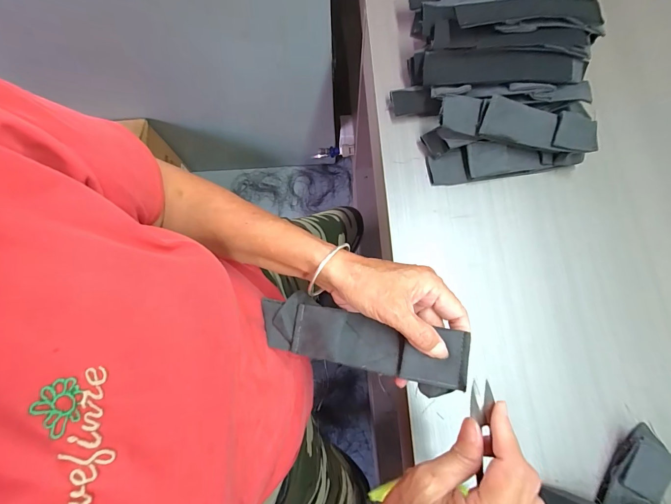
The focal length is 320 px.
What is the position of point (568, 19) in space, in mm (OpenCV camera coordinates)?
(287, -284, 399)

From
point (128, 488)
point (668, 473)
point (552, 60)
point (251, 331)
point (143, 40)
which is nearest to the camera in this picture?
point (128, 488)

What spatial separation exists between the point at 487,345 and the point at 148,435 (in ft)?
1.202

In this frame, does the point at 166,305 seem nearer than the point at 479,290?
Yes

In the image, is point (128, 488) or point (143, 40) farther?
point (143, 40)

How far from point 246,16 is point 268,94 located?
0.677ft

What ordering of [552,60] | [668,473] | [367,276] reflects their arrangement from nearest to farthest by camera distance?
1. [367,276]
2. [668,473]
3. [552,60]

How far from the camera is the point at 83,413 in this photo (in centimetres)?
15.6

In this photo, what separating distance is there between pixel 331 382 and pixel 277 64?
941 millimetres

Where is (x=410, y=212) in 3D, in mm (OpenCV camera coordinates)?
(103, -54, 447)

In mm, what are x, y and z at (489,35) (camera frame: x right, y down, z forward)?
(196, -275, 413)

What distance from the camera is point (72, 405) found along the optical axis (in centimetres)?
15.2

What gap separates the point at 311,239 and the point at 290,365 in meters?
0.147

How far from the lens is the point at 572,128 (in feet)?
1.323

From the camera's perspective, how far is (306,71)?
841 millimetres

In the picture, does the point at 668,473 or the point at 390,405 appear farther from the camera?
the point at 390,405

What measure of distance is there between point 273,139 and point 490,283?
84.8 centimetres

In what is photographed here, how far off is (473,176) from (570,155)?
0.397ft

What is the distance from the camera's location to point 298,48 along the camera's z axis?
78.5cm

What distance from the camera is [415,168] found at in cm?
46.0

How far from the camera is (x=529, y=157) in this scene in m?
0.437

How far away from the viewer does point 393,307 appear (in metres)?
0.247

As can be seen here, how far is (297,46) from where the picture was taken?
2.560 feet
